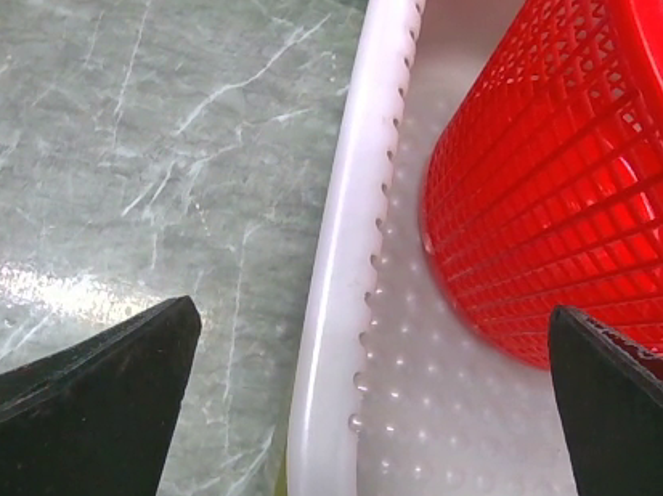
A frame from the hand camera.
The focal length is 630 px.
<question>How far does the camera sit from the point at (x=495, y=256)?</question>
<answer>26.4 centimeters</answer>
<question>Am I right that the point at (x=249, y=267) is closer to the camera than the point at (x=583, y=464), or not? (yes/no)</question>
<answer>no</answer>
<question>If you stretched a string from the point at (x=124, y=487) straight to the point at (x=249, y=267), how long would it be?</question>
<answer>24.5 centimeters</answer>
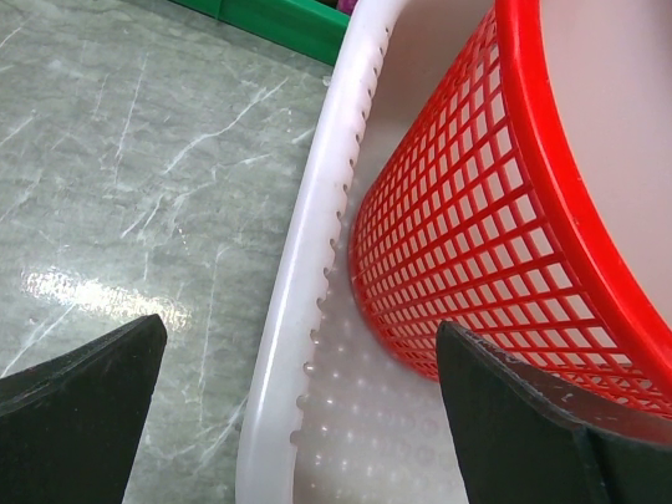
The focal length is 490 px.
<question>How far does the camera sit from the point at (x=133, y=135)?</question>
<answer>34.8 centimeters</answer>
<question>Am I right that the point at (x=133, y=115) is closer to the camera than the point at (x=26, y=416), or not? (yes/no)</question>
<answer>no</answer>
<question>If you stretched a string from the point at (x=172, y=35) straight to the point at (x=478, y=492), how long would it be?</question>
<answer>38.3 centimeters</answer>
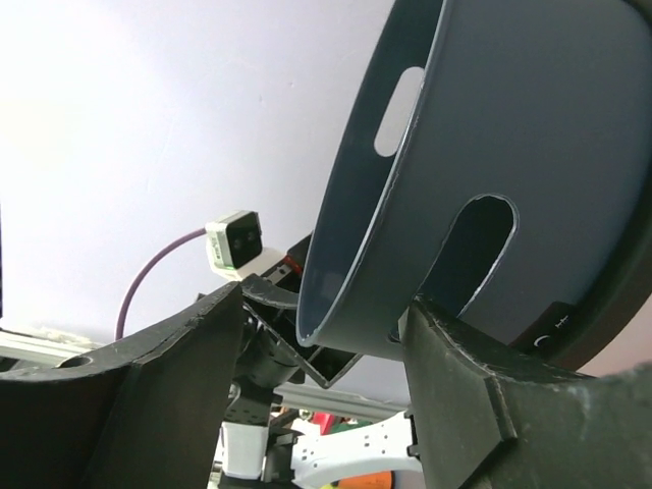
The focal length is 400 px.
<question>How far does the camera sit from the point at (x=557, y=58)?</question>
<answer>10.8 centimeters</answer>
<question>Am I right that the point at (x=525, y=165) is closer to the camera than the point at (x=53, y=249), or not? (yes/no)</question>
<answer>yes</answer>
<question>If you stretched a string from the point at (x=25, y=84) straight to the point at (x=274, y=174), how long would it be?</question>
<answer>40.2 centimeters</answer>
